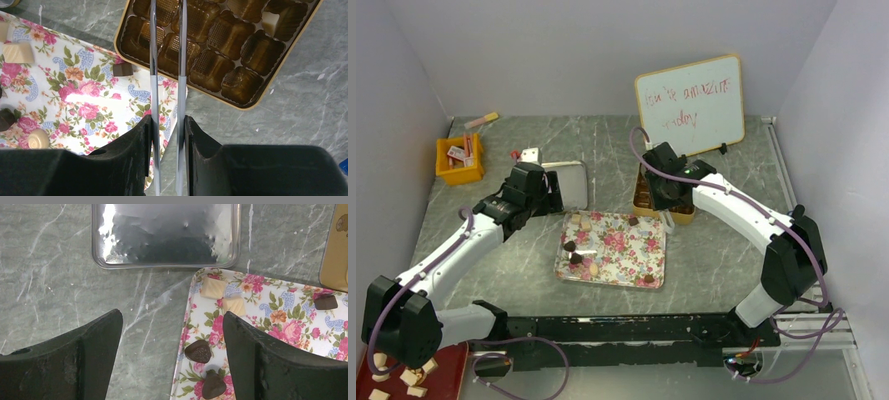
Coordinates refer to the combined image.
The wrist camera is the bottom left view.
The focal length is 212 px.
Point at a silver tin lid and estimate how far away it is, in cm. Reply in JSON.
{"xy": [164, 214], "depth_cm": 26.8}
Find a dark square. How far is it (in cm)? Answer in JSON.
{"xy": [325, 302], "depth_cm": 28.9}
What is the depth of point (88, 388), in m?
0.096
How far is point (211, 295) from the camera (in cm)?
26.9
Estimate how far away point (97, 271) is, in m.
0.263
